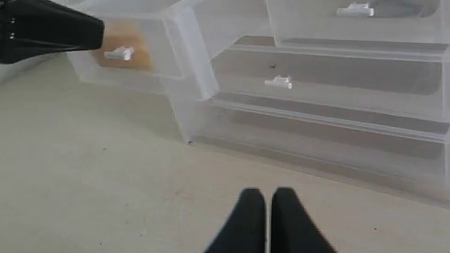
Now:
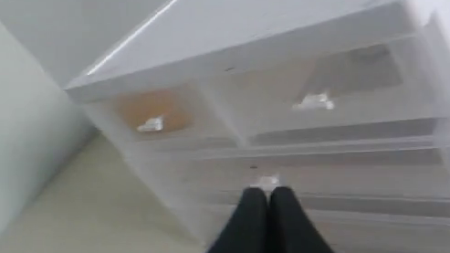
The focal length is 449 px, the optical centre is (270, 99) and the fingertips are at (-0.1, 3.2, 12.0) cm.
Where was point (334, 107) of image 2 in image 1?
[374, 14]
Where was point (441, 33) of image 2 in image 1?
out of view
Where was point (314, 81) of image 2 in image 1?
out of view
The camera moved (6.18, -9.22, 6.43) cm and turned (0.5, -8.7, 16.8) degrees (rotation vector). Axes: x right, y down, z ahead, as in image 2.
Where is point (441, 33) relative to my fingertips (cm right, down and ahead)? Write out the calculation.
In image 1: out of view, so can't triangulate
Depth by eye: about 23.3 cm
Right of the camera = (x - centre x) * depth / focal length = (441 - 270) * 23.3 / 449 = 8.9 cm
Down from the camera = (y - centre y) * depth / focal length = (33 - 99) * 23.3 / 449 = -3.4 cm
From the fingertips = (right, down, depth) - fingertips = (8.9, -3.4, 23.3) - (-0.1, 3.2, 12.0) = (9.0, -6.6, 11.3) cm
If I closed now, would that point be between the fingertips? no
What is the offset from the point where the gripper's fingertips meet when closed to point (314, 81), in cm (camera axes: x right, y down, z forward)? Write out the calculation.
In image 1: out of view, so can't triangulate
Depth by eye: about 28.4 cm
Right of the camera = (x - centre x) * depth / focal length = (314 - 270) * 28.4 / 449 = 2.8 cm
Down from the camera = (y - centre y) * depth / focal length = (81 - 99) * 28.4 / 449 = -1.1 cm
From the fingertips = (right, down, depth) - fingertips = (2.8, -1.1, 28.4) - (-0.1, 3.2, 12.0) = (2.9, -4.3, 16.4) cm
If I closed now, would that point be between the fingertips? no
